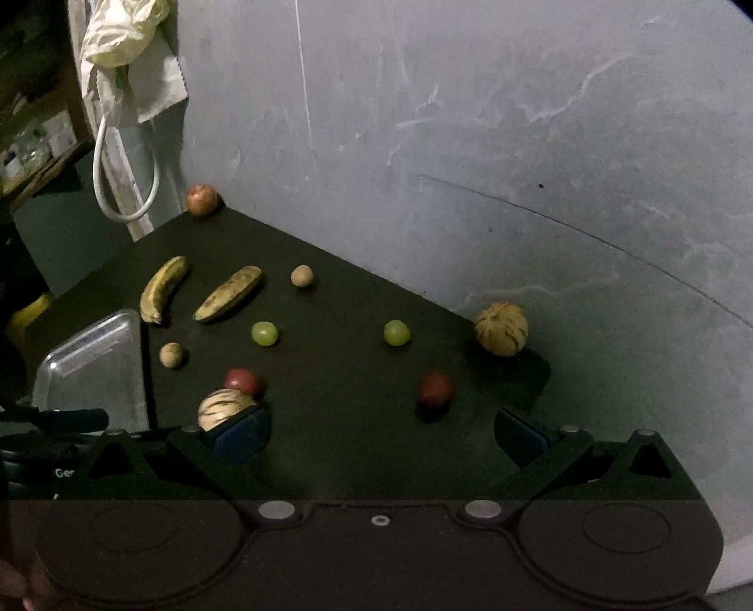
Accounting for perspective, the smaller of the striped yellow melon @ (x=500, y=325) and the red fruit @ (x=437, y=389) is the red fruit.
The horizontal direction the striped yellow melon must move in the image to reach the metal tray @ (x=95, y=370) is left.
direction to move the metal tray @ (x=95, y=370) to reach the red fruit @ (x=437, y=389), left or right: right
